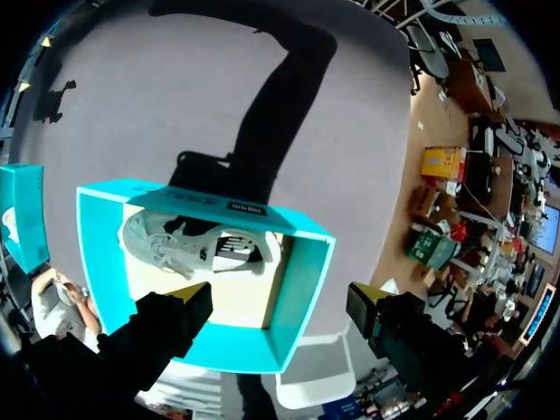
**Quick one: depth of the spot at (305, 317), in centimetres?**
24.9 cm

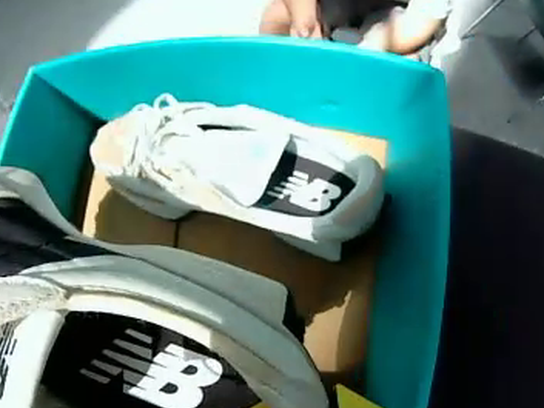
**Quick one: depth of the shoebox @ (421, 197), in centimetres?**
22.6 cm

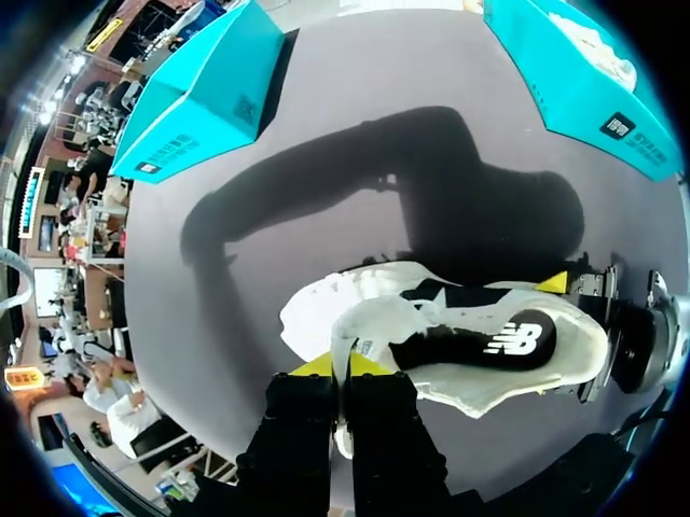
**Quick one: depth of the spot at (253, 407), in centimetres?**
28.8 cm

